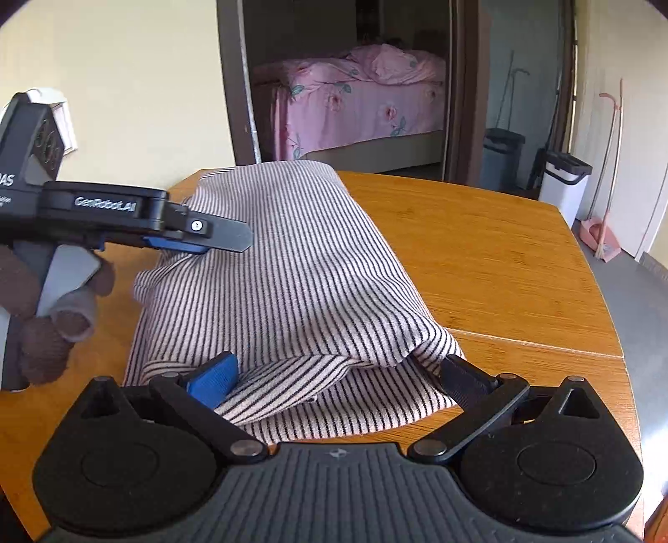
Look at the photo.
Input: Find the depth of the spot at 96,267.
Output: Approx. 16.9 cm
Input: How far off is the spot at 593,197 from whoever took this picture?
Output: Approx. 115.9 cm
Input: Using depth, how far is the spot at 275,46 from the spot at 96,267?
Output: Approx. 325.5 cm
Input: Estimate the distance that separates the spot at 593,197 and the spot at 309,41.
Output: Approx. 293.3 cm
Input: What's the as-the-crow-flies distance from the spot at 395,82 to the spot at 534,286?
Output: Approx. 143.3 cm
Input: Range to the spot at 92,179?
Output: Approx. 43.5 cm
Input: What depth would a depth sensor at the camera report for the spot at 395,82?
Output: Approx. 126.1 cm
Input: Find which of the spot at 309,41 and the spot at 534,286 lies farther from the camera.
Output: The spot at 309,41
